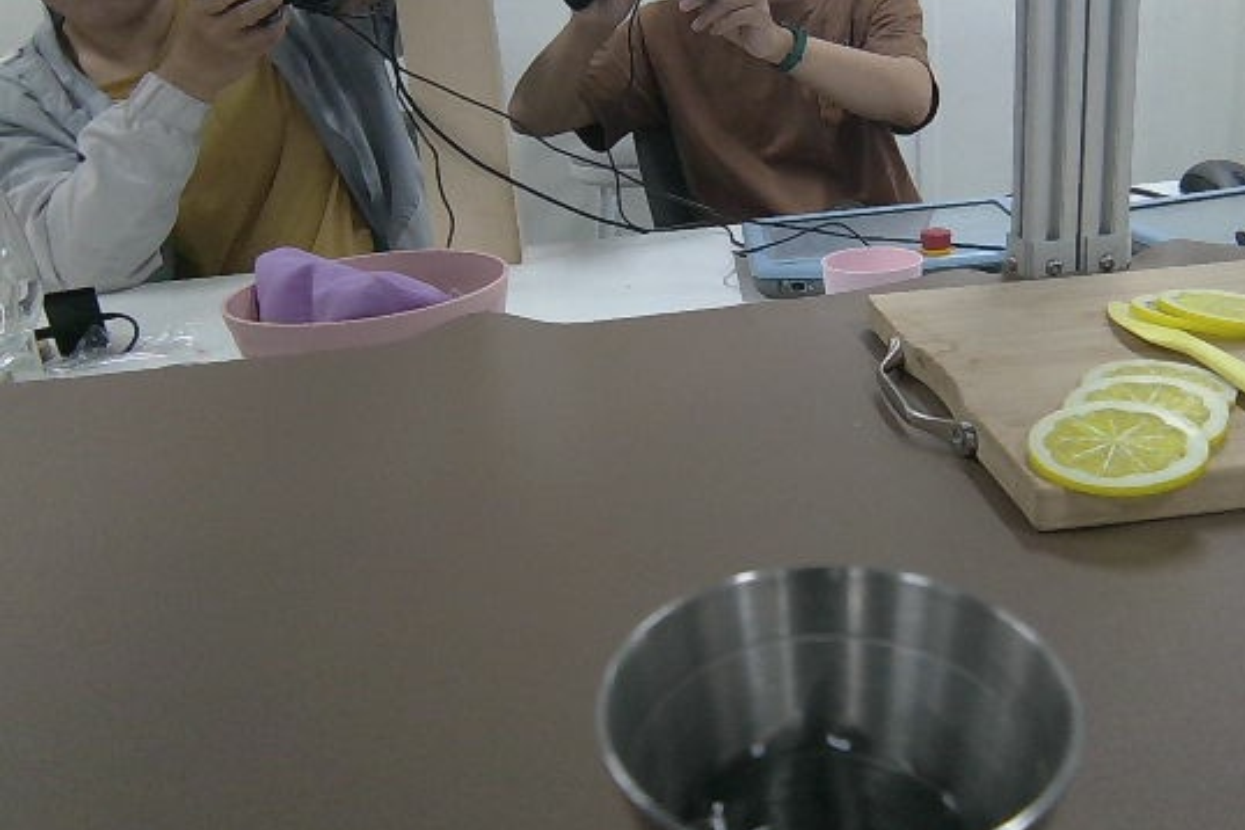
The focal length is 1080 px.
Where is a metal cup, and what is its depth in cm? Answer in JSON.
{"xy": [858, 726], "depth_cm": 23.3}
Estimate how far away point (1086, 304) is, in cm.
53.6
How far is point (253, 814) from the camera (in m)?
0.26
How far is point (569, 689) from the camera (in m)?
0.30
